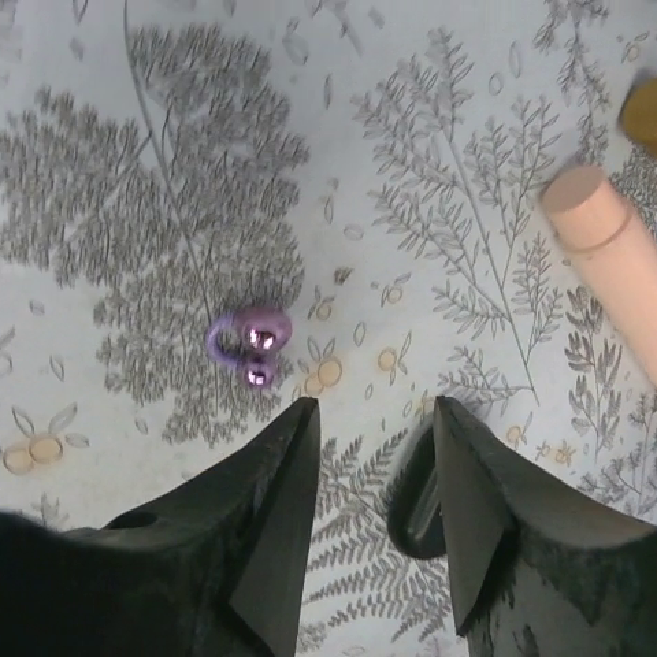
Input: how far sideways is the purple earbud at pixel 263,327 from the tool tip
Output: Left 0.037 m.
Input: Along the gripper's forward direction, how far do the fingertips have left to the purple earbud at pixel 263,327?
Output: Roughly 0.045 m.
